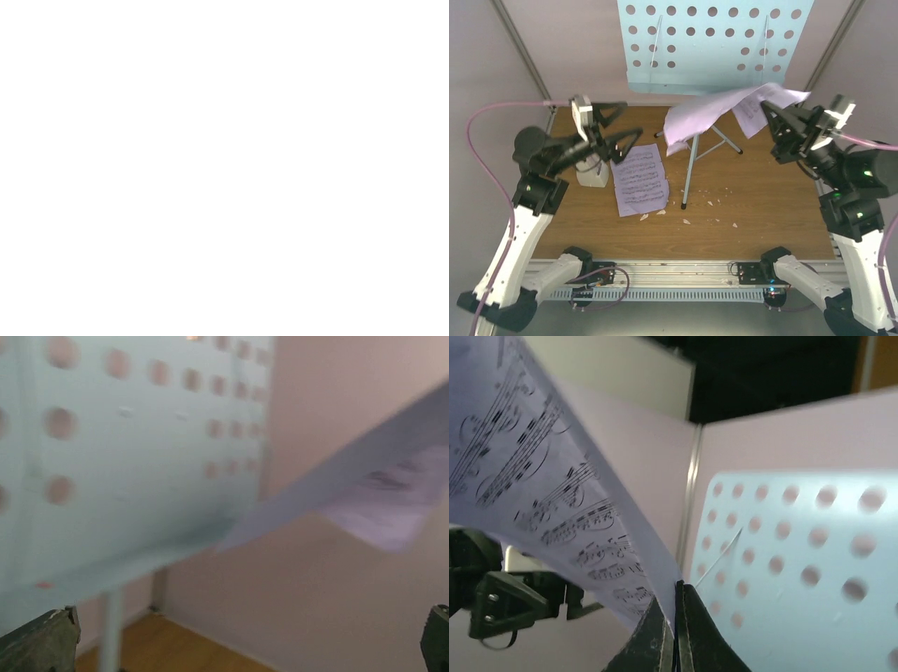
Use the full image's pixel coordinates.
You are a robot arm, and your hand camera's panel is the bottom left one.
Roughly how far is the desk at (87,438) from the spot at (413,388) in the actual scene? approximately 63.8cm
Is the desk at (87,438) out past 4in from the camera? yes
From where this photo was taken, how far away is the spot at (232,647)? approximately 90.0cm
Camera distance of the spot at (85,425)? approximately 23.6cm
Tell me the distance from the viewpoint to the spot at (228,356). approximately 38.4cm
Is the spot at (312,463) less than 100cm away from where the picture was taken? yes
